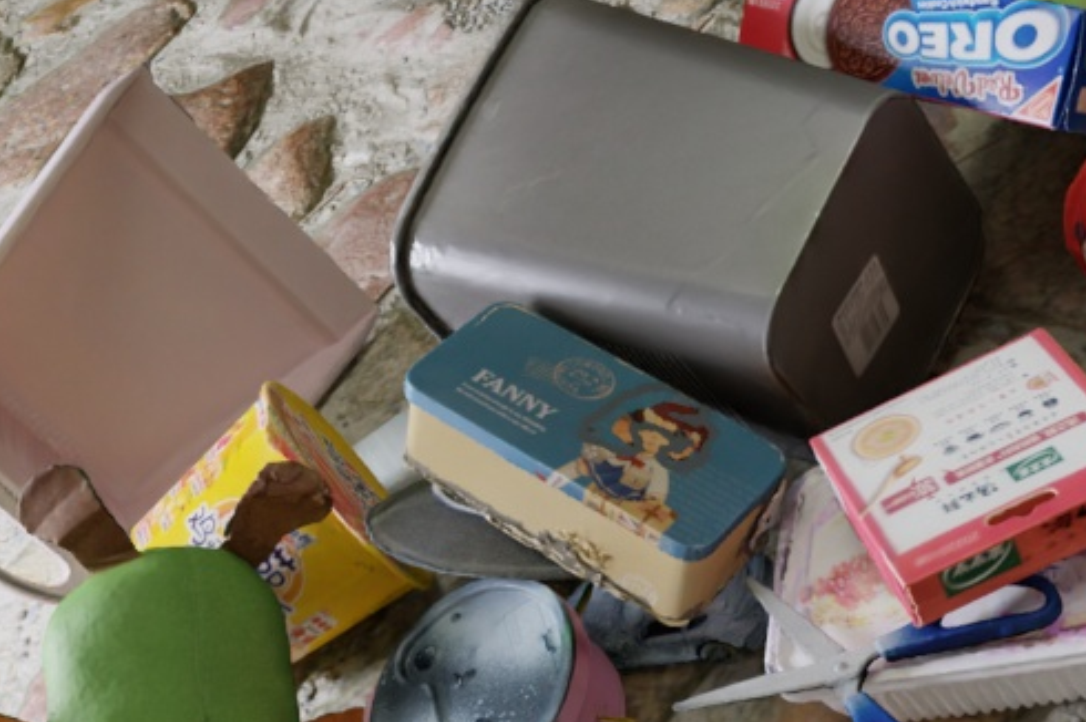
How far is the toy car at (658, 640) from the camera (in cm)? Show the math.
Opposite edges: (575, 601), (765, 572)
Actual size ≈ 9.3 cm
Apparent size = √((765 - 575)² + (601 - 572)²) = 192 px
Focal length ≈ 2030 px
Depth = focal length · actual size / apparent size = 2030 · 9.3 / 192 = 98.3 cm
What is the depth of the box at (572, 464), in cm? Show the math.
Opposite edges: (405, 375), (748, 553)
Actual size ≈ 17.8 cm
Apparent size = √((748 - 405)² + (553 - 375)²) = 386 px
Depth = focal length · actual size / apparent size = 2030 · 17.8 / 386 = 93.6 cm
